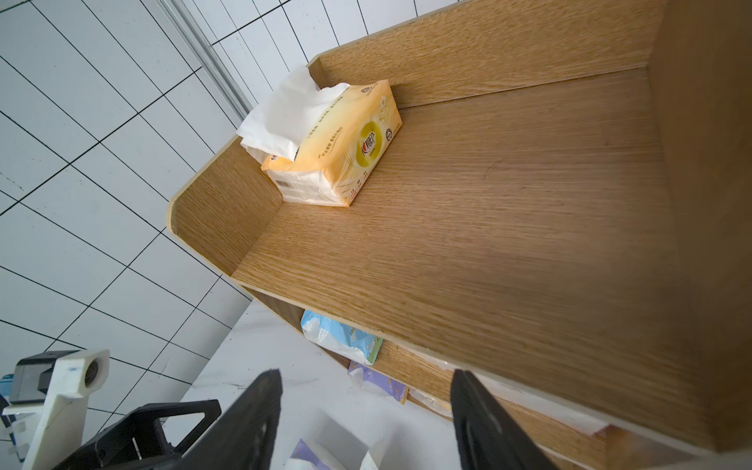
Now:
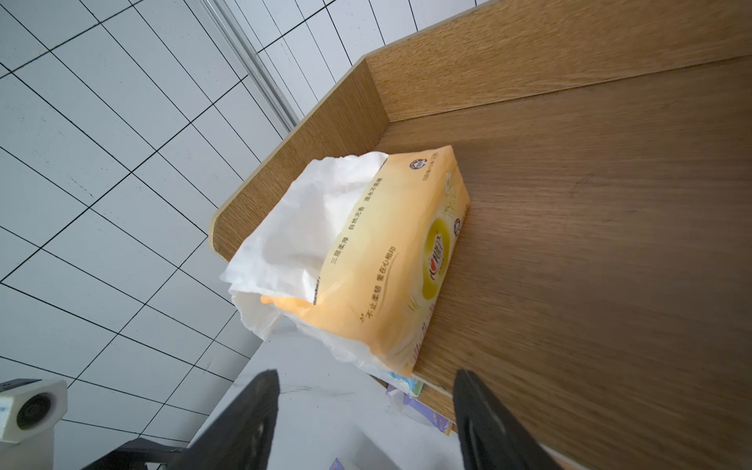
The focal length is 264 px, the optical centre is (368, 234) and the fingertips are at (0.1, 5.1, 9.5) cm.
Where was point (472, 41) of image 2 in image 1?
[411, 48]
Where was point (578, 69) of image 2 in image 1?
[494, 77]
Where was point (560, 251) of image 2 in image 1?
[472, 220]
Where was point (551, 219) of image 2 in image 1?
[468, 197]
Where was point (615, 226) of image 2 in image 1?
[511, 199]
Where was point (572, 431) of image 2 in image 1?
[470, 345]
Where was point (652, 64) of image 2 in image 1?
[545, 76]
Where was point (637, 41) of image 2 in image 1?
[533, 57]
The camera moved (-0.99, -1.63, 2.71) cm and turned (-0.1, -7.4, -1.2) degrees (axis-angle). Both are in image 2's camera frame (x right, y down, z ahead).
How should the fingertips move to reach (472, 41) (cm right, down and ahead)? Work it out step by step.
Match in image 1: (411, 48)
Lens distortion: small
With the camera's turn undone = (411, 48) rotated by (0.1, 7.4, 1.2) degrees = (451, 43)
Disparity in x = 451 - 472 = -21 px
Pixels from centre = 451 - 368 = 83 px
Depth = (focal length · move right - pixels from centre · move ahead) / disparity = (264 · (-0.99) - 83 · 2.71) / (-21) = (-261.36 - 224.93) / (-21) = -486.29 / (-21) = 23.2 cm
Right of the camera ≈ 9.2 cm
Down from the camera ≈ -16.0 cm
Offset = (right, down, depth) - fingertips = (9.2, -16.0, 23.2) - (0.1, 5.1, 9.5) = (9.1, -21.1, 13.7) cm
Between the fingers? no
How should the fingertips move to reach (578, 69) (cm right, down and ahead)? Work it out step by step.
Match in image 1: (494, 77)
Lens distortion: small
With the camera's turn undone = (494, 77) rotated by (0.1, 7.4, 1.2) degrees = (543, 68)
Disparity in x = 543 - 578 = -35 px
Pixels from centre = 543 - 368 = 175 px
Depth = (focal length · move right - pixels from centre · move ahead) / disparity = (264 · (-0.99) - 175 · 2.71) / (-35) = (-261.36 - 474.25) / (-35) = -735.61 / (-35) = 21.0 cm
Right of the camera ≈ 16.9 cm
Down from the camera ≈ -12.4 cm
Offset = (right, down, depth) - fingertips = (16.9, -12.4, 21.0) - (0.1, 5.1, 9.5) = (16.8, -17.5, 11.5) cm
Between the fingers? no
